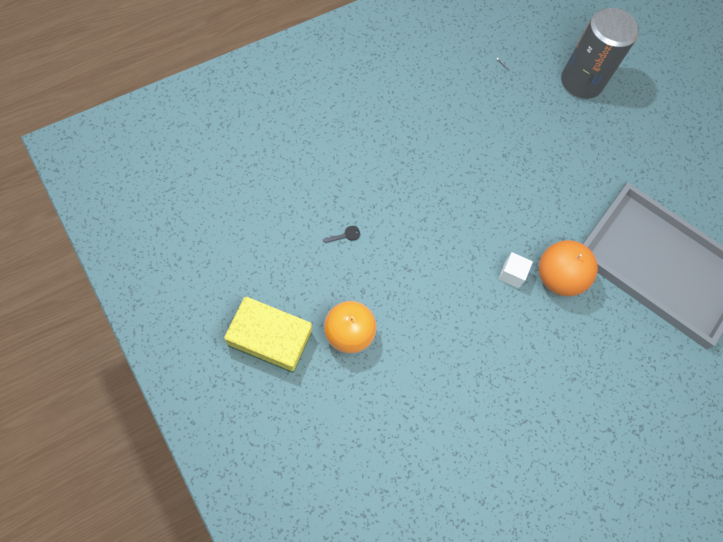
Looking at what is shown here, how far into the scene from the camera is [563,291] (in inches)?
32.33

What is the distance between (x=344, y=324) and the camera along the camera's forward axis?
76.5 cm

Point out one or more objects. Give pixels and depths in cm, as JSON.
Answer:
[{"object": "sponge", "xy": [268, 334], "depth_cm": 77.7}, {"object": "can", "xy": [599, 52], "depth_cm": 88.8}]

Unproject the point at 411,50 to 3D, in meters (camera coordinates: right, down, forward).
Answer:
(0.075, -0.333, 0.991)

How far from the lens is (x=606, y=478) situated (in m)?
0.778

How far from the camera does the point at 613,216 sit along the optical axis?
907 mm

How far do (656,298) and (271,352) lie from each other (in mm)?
508

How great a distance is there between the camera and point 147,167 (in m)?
0.886

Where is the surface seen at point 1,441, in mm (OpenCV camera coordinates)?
(-839, 398, 1533)

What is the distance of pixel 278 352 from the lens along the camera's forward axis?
769mm

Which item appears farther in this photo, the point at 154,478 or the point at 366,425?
the point at 154,478

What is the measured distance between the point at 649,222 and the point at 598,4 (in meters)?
0.388

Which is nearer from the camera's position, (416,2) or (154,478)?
(416,2)

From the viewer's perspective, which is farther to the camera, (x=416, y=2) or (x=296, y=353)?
(x=416, y=2)

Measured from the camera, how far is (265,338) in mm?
774

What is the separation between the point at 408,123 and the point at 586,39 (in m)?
0.265

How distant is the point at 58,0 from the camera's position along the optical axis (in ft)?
6.602

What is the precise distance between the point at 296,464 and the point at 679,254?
22.79 inches
